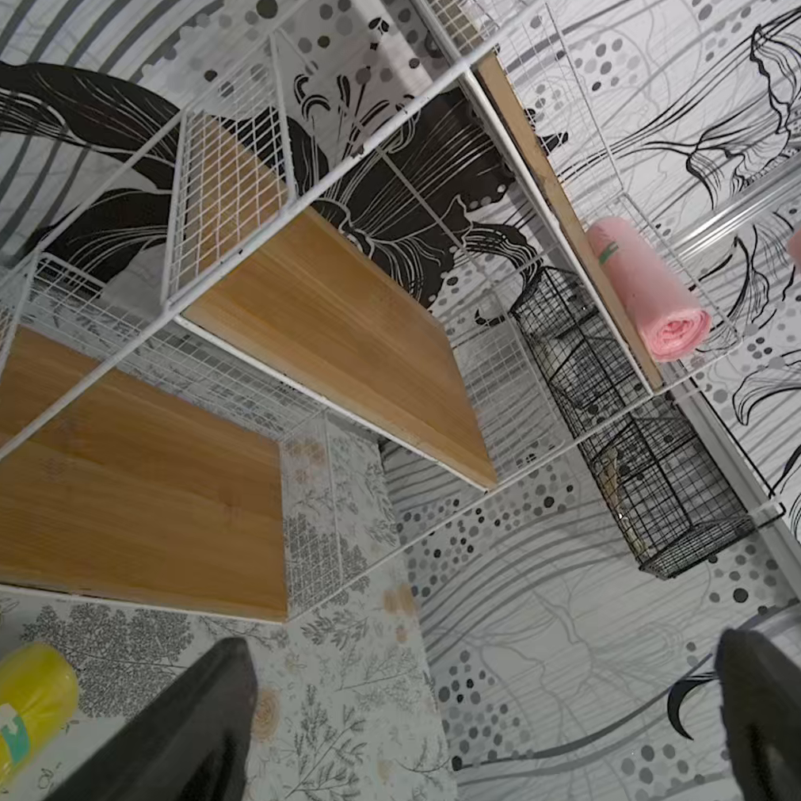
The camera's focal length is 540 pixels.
How far past the fingertips, in the pointing direction, is the pink roll at 664,311, in cm?
approx. 29.6 centimeters
Could you work out how far sideways the hand must move to line up with the pink roll at 664,311, in cm?
13.3 centimeters right
